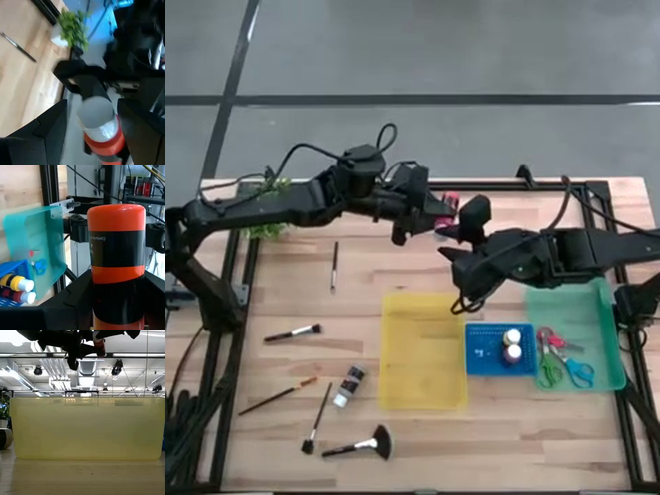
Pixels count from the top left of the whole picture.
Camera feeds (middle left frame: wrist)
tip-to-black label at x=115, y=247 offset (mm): left by 4, up by 30, back by 24
